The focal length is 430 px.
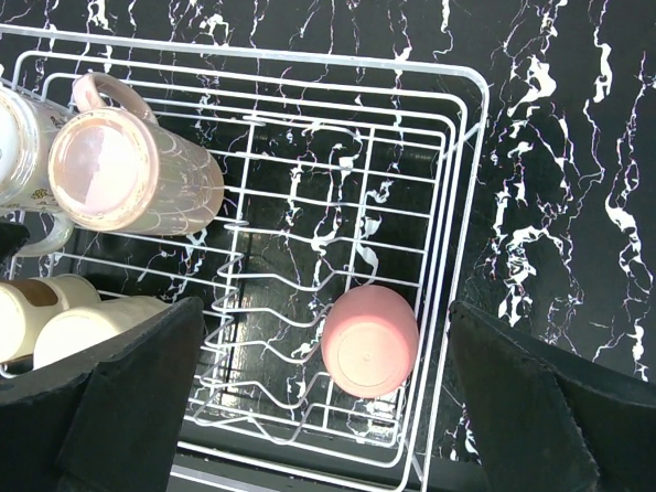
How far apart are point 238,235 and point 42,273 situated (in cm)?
21.8

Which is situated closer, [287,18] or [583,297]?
[583,297]

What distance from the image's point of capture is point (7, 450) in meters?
0.060

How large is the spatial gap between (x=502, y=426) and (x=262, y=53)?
29.0cm

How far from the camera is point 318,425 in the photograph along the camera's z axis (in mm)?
399

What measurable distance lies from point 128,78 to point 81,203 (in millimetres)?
215

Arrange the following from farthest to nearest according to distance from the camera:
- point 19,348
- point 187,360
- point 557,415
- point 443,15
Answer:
point 443,15 → point 19,348 → point 187,360 → point 557,415

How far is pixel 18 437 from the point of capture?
0.062 meters

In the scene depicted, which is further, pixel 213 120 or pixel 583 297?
pixel 213 120

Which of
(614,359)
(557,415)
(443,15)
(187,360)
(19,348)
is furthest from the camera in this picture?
(443,15)

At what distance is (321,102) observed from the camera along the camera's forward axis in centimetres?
41.4

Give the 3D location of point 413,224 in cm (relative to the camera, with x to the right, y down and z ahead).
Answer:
(7.9, -1.9, 39.6)

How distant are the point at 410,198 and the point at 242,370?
22.8 centimetres

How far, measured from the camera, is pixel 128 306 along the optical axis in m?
0.361

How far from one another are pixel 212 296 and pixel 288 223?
0.338ft

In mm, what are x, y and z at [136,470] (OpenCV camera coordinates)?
(-45, 53, 99)

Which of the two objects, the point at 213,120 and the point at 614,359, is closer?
the point at 614,359

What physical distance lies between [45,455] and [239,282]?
351mm

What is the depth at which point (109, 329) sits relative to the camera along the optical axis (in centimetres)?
32.0

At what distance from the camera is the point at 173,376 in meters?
0.123

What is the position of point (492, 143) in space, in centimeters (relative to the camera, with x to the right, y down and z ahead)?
(14.8, -9.2, 39.1)

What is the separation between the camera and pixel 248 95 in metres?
0.414

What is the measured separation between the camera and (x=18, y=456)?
2.45 inches
